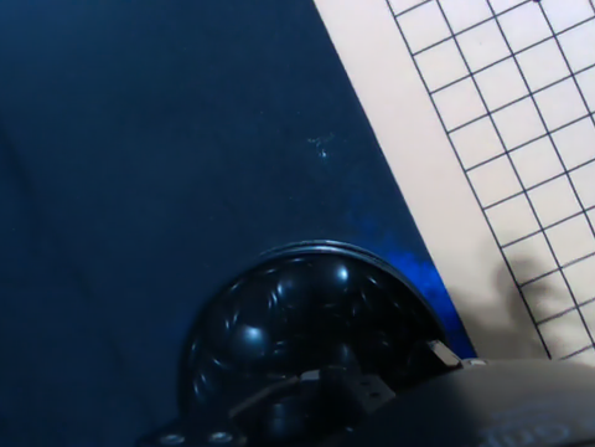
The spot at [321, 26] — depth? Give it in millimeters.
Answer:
302 mm.
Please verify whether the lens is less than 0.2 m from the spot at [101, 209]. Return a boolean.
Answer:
False
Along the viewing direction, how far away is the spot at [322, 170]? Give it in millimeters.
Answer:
304 mm.
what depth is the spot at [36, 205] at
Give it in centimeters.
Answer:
31.1 cm.
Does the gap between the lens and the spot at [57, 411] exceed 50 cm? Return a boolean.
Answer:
False
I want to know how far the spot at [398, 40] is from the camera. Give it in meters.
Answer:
0.300 m.
